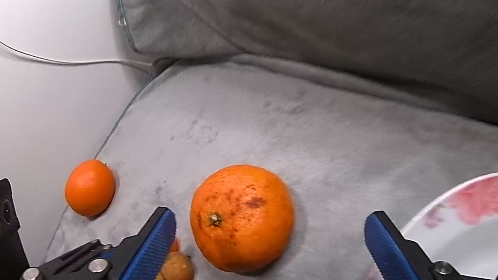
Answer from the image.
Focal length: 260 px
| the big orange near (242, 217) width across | 6.6 centimetres |
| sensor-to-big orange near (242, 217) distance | 14.3 centimetres |
